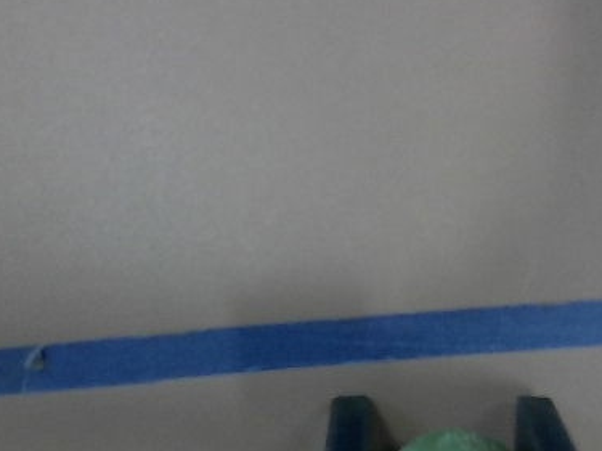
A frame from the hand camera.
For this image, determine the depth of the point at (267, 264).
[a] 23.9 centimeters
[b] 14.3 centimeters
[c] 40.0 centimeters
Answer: b
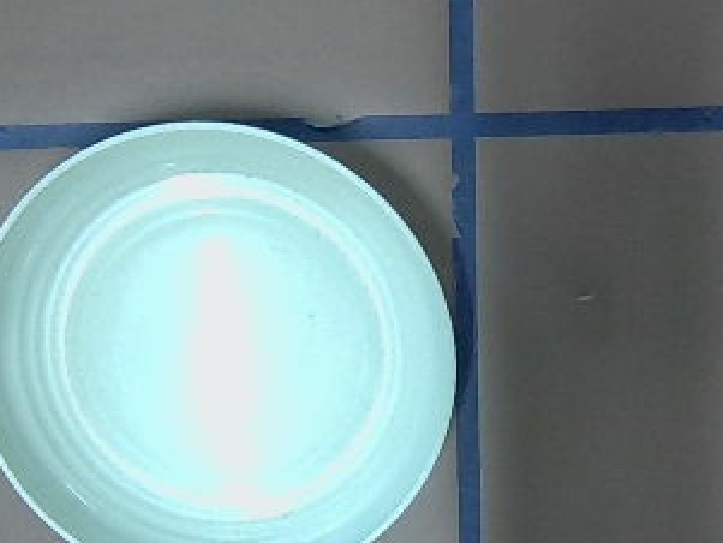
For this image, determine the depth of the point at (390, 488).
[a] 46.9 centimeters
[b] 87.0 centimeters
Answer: a
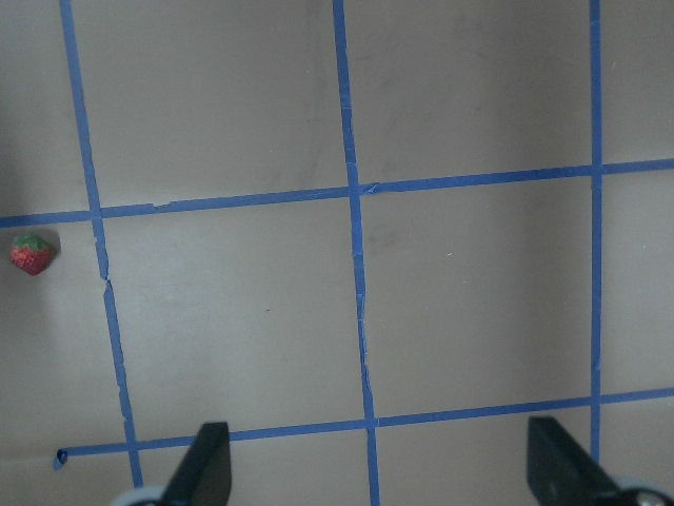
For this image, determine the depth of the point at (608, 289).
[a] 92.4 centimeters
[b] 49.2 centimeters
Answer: b
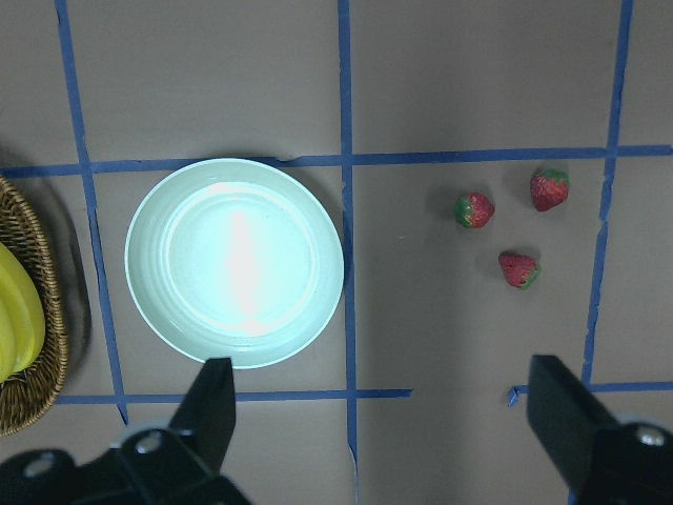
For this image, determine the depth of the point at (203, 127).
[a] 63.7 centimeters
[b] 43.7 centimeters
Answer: b
